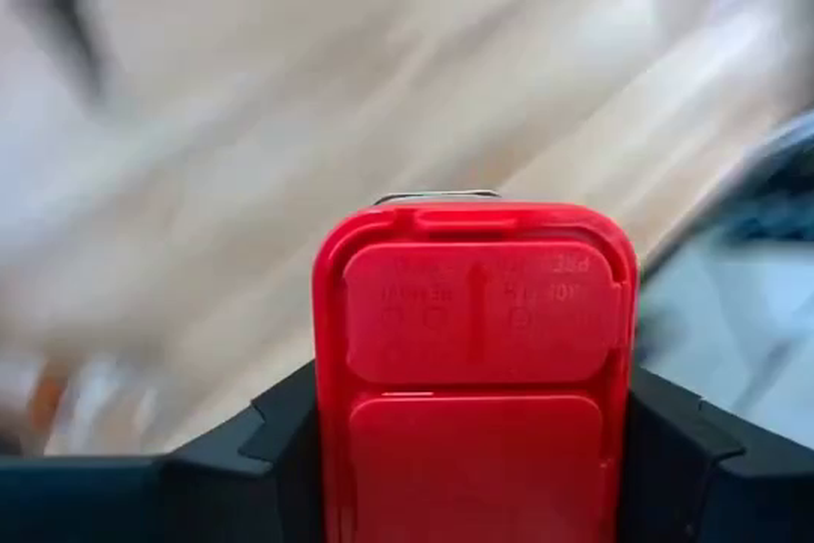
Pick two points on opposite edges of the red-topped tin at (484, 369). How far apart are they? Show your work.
Actual span ≈ 4.8 cm
Endpoints: (315, 369), (630, 369)
Apparent span = 630 - 315 = 315 px
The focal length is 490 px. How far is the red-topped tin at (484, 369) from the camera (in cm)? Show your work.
Depth = focal length * actual span / apparent span = 490 * 4.8 / 315 = 7.5 cm
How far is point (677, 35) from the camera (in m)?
0.399
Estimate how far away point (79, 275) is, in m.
0.236
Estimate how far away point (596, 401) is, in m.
0.073
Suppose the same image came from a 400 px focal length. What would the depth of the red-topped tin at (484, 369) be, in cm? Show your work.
Depth = focal length * actual span / apparent span = 400 * 4.8 / 315 = 6.1 cm
